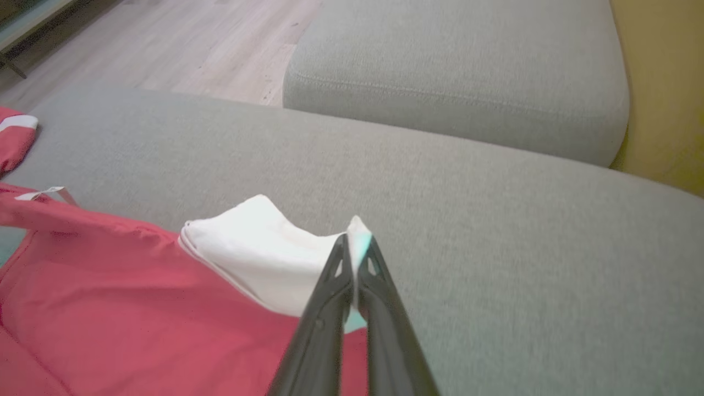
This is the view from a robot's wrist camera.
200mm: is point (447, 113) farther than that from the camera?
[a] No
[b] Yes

[b]

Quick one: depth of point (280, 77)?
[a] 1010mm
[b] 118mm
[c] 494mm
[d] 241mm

[a]

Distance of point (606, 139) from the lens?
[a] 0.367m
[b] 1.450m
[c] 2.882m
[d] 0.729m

[a]

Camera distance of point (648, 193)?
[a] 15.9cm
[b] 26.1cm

[b]

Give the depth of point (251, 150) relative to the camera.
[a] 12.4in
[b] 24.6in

[a]

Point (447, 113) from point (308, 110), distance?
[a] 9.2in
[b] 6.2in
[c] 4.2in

[a]

